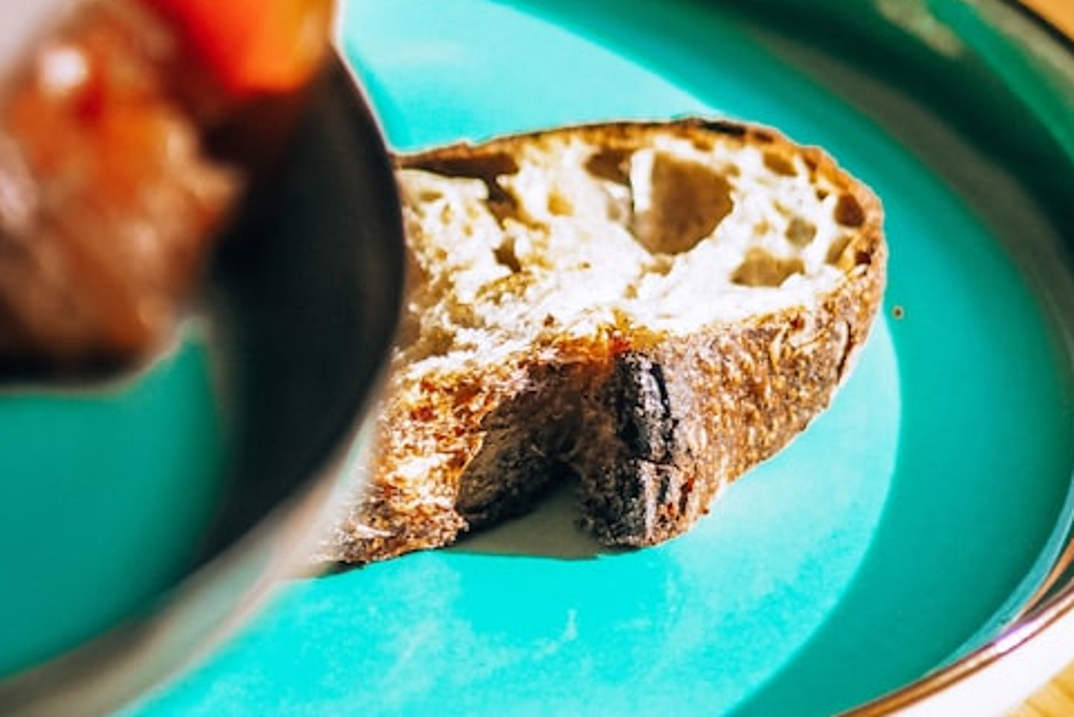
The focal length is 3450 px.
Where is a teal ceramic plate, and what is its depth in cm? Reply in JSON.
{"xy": [800, 552], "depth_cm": 52.9}
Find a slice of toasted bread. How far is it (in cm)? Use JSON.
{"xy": [610, 322], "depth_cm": 54.7}
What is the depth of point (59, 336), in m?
0.35
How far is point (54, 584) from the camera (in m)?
0.33
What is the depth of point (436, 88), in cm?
61.7
